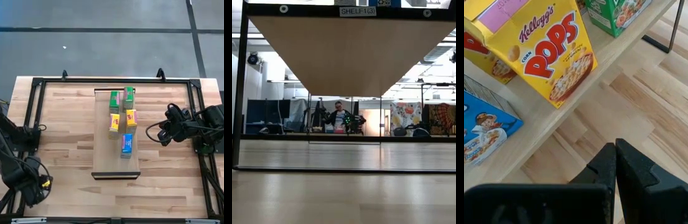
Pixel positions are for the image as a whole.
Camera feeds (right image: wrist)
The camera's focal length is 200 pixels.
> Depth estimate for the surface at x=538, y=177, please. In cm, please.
37.3
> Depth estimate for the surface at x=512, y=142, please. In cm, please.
24.0
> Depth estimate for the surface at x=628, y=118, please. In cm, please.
36.1
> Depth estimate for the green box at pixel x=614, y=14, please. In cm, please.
21.2
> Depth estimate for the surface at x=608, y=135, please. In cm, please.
36.1
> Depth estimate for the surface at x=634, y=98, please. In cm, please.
36.9
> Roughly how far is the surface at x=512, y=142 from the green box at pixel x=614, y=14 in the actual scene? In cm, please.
18.2
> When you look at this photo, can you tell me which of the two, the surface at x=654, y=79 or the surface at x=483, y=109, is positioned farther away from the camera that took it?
surface at x=654, y=79
